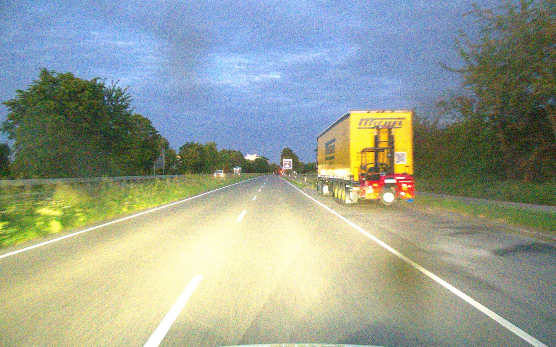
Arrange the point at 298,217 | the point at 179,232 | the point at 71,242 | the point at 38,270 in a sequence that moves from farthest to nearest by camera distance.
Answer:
the point at 298,217
the point at 179,232
the point at 71,242
the point at 38,270

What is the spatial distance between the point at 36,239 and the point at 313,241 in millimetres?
5985

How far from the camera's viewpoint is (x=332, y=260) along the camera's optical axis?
8.16 metres

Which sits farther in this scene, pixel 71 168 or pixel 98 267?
pixel 71 168

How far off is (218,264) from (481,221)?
9.26 m

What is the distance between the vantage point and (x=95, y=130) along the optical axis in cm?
4643

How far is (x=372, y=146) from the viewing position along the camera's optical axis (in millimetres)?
19333

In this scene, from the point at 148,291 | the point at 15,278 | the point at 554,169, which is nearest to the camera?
the point at 148,291

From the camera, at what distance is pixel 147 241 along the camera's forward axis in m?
9.91

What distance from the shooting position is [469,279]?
22.5ft

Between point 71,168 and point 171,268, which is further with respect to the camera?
point 71,168

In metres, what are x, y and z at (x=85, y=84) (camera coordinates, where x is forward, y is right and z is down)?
(44.03, -18.56, -7.80)

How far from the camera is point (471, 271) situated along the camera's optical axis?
742 centimetres

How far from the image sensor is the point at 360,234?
11573 millimetres

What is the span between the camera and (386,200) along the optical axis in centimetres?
1817

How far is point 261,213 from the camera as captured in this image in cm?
1717

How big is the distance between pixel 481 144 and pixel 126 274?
28529 millimetres

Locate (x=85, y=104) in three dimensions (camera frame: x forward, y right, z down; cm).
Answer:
(4468, -1885, -607)

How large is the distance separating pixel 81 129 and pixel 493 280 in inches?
1759

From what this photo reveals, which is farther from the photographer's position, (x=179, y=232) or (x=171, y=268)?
(x=179, y=232)

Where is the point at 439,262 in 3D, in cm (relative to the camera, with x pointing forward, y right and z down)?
(814, 273, 152)

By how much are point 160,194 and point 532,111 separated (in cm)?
2072

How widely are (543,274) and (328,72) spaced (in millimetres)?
13239
